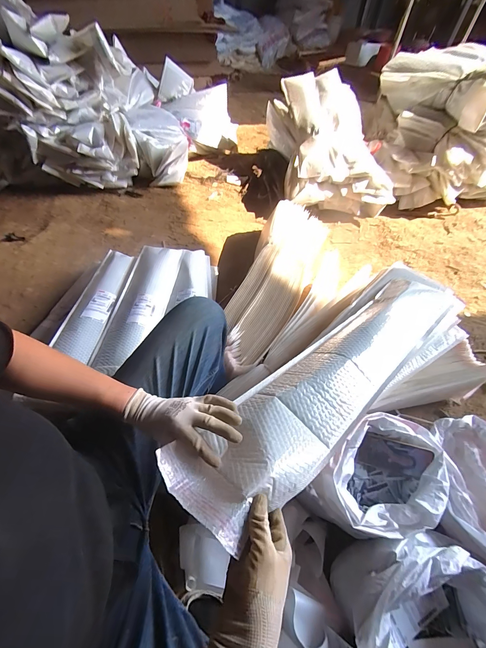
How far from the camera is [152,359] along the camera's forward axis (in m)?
0.501

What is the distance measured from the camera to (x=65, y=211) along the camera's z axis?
1.370 m

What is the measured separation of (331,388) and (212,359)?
23.6cm

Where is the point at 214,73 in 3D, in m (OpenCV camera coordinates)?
(-0.221, -1.951, 2.213)

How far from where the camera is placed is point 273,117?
1.584 metres

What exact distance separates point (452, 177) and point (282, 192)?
2.547 feet

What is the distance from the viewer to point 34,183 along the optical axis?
1.411m

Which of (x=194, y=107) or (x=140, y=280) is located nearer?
(x=140, y=280)

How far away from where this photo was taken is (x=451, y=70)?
3.930 ft

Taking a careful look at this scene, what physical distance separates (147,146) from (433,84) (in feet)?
4.404

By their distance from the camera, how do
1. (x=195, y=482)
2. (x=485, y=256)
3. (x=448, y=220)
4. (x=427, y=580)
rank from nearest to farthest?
(x=195, y=482), (x=427, y=580), (x=485, y=256), (x=448, y=220)

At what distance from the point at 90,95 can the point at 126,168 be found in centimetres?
30.6

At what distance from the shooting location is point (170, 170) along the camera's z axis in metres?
1.487

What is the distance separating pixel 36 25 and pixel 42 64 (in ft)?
0.360

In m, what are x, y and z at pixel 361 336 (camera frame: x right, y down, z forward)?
(0.235, 0.027, 0.555)

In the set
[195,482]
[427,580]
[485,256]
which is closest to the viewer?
[195,482]

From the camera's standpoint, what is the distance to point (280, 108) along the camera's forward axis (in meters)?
1.499

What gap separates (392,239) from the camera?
1.351 m

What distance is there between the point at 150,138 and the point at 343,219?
1.061 m

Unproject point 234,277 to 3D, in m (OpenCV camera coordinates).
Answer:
(-0.037, -0.197, 1.209)

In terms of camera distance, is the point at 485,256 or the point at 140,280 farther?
the point at 485,256

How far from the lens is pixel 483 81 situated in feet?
3.743

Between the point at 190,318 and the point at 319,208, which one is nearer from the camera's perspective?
the point at 190,318
